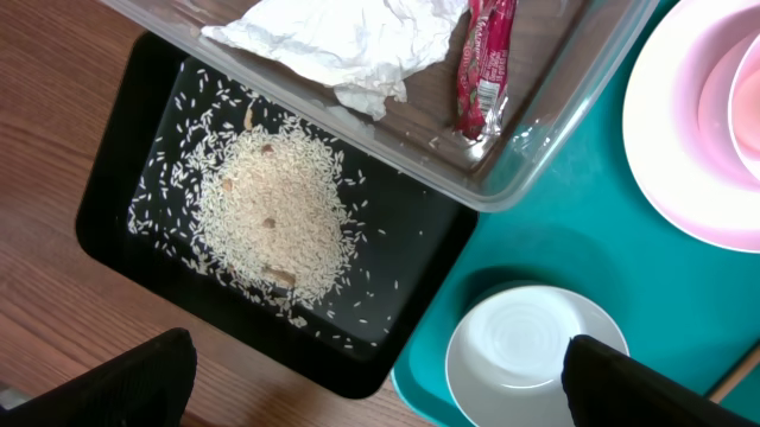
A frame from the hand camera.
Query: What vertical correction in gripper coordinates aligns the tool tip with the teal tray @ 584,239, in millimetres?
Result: Move 74mm down.
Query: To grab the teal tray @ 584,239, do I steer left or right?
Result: Should be right.
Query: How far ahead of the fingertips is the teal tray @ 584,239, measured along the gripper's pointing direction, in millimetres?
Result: 181mm forward.
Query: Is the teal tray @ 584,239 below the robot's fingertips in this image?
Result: No.
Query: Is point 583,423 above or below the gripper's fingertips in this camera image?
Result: In the camera image, point 583,423 is below the gripper's fingertips.
